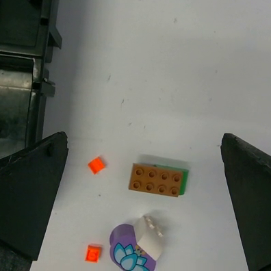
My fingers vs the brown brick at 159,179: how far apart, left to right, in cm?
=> About 1.3 cm to the right.
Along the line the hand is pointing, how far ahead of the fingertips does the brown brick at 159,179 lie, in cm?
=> Roughly 6.1 cm ahead of the tips.
